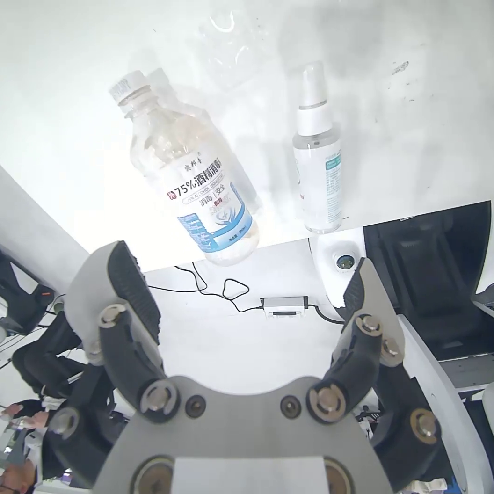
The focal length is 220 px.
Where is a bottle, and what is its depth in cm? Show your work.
Location: (177, 149)
Endpoints: (121, 79), (254, 248)
Apparent size = sqrt((254 - 121)^2 + (248 - 79)^2) = 215 px
Physical size ≈ 17.7 cm
Depth = focal length * physical size / apparent size = 220 * 17.7 / 215 = 18.1 cm
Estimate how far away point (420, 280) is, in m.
0.635
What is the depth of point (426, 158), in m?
0.203
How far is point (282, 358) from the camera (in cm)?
178.3
